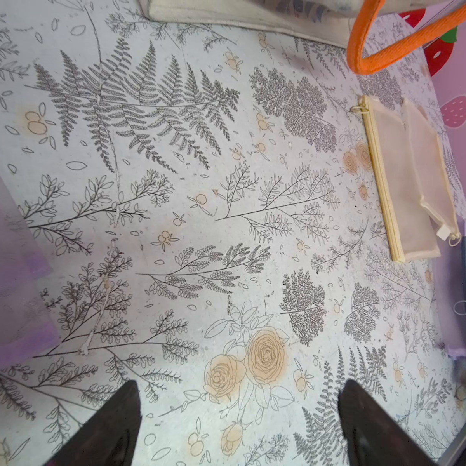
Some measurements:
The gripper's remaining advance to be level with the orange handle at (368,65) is 9.0 in.
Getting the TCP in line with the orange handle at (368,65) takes 4.6 in right and 4.6 in up.
